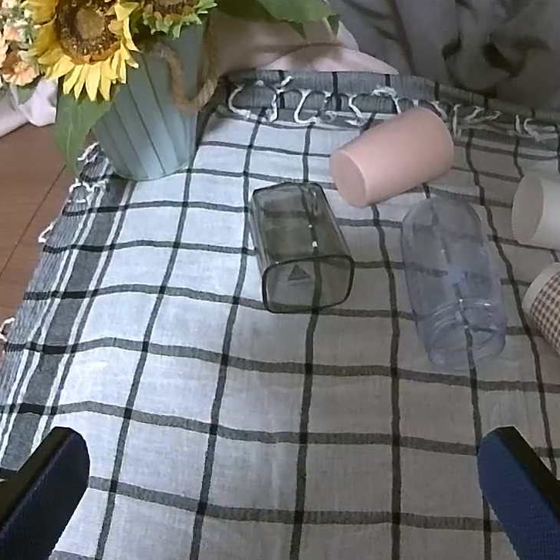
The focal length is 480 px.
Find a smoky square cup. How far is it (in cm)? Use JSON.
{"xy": [299, 244], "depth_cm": 32.7}
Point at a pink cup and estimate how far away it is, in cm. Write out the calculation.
Location: (394, 156)
Endpoints: (375, 125), (408, 191)
Span in the image = sqrt((408 - 375)^2 + (191 - 125)^2) = 74 px
Actual span: about 6.8 cm
Distance from the camera = focal length * actual span / span in the image = 480 * 6.8 / 74 = 44.1 cm
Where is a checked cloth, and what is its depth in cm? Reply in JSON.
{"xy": [290, 466], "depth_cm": 28.6}
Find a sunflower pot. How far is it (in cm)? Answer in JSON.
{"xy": [153, 118], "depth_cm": 40.2}
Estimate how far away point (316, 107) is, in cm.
52.5
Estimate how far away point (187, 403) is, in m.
0.314
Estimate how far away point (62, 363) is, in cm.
32.9
